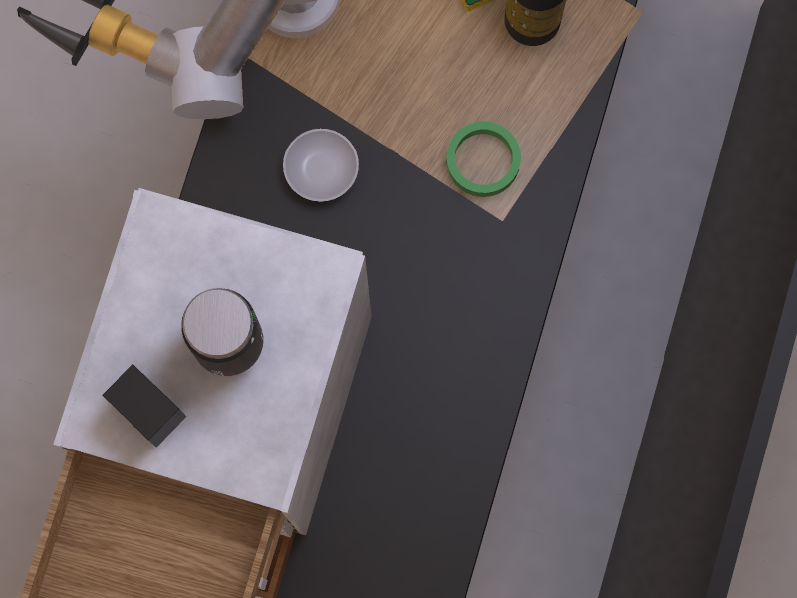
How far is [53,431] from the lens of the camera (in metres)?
3.441

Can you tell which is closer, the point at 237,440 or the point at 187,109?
the point at 237,440

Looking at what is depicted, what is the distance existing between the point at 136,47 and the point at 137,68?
921 millimetres

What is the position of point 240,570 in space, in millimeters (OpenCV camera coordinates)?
(-177, 305, 2298)

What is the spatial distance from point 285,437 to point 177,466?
0.400 ft

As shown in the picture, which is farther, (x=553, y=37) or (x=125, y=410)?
(x=553, y=37)

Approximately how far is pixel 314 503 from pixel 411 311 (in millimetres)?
283

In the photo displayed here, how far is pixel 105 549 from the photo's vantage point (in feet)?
7.556

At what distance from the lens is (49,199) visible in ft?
11.515

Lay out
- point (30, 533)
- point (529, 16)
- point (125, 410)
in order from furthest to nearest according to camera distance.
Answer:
1. point (30, 533)
2. point (529, 16)
3. point (125, 410)

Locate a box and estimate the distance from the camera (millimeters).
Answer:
(144,405), 2182 millimeters

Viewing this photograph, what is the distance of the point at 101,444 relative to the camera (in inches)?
88.45

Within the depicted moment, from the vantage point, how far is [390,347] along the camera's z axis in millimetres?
2676

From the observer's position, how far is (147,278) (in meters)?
2.278

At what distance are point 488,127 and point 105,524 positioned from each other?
76.7 cm

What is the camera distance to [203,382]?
7.408 feet

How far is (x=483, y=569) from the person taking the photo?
11.146ft

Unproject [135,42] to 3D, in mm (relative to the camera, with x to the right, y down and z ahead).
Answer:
(-338, -330, 2638)
